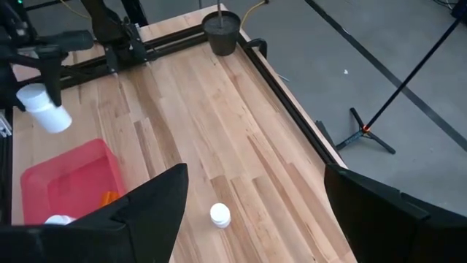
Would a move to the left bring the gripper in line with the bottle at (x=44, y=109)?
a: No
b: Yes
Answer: b
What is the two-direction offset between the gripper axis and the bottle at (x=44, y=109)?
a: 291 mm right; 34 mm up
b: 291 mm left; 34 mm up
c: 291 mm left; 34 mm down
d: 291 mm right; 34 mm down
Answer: c
